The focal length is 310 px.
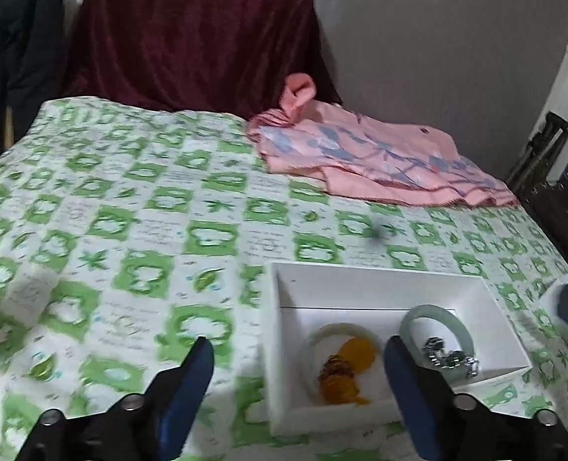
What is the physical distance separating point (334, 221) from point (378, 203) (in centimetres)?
8.4

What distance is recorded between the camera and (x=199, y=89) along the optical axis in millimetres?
474

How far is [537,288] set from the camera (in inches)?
12.10

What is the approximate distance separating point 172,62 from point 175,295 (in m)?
0.43

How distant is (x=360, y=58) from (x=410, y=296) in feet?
2.07

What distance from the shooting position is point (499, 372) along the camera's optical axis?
17.5 centimetres

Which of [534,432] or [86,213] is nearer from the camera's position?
[534,432]

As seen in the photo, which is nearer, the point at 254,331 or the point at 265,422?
the point at 265,422

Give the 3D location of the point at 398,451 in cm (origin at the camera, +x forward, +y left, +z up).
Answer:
(13.8, -6.8, -13.1)

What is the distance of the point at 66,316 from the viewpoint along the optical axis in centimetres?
16.2

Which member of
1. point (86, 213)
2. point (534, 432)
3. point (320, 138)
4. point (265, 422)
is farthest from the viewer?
point (320, 138)

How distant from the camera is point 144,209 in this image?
26.6 cm

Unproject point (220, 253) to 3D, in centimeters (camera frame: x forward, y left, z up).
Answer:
(24.1, 5.1, -1.8)

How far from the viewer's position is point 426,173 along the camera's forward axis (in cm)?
43.1

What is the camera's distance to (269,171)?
0.36 m

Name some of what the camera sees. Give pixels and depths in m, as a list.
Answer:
- white rectangular cardboard box (378, 281): 0.205 m

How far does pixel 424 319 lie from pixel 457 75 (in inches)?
28.47

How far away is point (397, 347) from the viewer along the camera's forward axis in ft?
0.31
